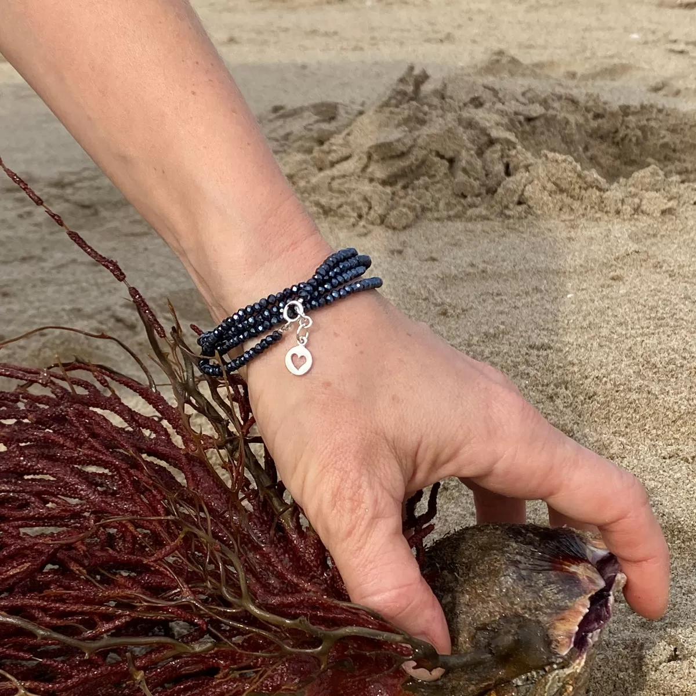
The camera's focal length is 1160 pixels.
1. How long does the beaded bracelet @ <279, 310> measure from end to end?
Approx. 6.8 centimeters.
